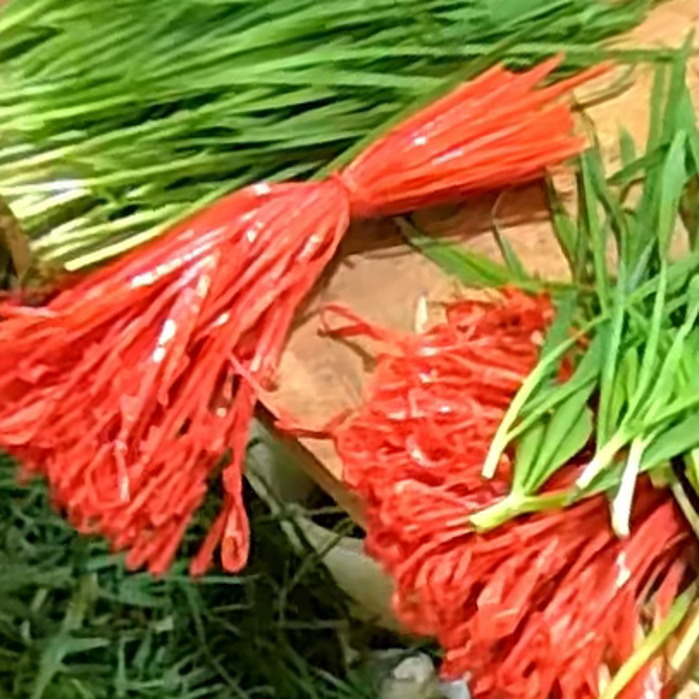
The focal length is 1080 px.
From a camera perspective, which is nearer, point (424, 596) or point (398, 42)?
point (424, 596)

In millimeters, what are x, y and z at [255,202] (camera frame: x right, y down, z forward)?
(-48, -75, 551)

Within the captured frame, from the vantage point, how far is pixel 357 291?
58.9cm

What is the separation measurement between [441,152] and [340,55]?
0.106 metres

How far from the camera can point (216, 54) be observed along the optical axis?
2.082ft

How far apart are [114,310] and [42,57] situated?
27.1 cm

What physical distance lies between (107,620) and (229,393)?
1.096 feet

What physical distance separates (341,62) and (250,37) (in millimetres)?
58

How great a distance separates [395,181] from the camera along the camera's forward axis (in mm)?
578

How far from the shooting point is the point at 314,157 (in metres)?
0.600

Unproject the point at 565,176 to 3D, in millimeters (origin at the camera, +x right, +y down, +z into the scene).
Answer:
(123, -98, 617)

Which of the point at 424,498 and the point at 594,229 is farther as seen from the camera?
the point at 594,229

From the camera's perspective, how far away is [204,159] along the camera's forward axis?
586mm

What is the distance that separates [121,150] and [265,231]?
10.0 cm

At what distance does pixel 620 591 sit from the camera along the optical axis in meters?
0.411

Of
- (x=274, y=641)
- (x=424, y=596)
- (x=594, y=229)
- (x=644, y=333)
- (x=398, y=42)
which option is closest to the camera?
(x=424, y=596)

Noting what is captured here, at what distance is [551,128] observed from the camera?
23.35 inches

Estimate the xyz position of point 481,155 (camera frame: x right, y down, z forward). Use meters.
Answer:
(0.071, -0.104, 0.585)

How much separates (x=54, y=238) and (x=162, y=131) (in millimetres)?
85

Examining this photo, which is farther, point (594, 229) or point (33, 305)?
point (594, 229)

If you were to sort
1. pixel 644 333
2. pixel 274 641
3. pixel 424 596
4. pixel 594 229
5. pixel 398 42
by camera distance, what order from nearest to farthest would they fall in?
pixel 424 596 → pixel 644 333 → pixel 594 229 → pixel 398 42 → pixel 274 641

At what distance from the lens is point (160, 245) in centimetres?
53.6

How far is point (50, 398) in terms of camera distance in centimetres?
49.6
